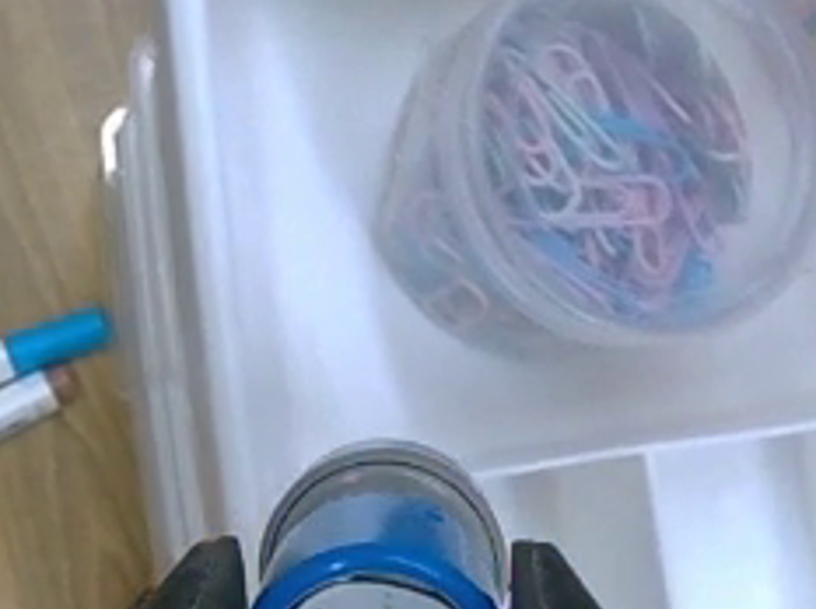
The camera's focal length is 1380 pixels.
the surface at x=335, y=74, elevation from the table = 20.7 cm
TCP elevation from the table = 29.2 cm
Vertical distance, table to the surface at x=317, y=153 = 20.6 cm
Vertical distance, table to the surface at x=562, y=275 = 24.6 cm
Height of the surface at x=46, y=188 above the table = 0.0 cm
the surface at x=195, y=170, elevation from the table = 22.6 cm
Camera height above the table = 43.8 cm
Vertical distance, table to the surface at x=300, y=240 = 20.6 cm
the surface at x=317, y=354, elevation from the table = 20.7 cm
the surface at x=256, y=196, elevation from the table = 21.0 cm
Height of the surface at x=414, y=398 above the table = 20.5 cm
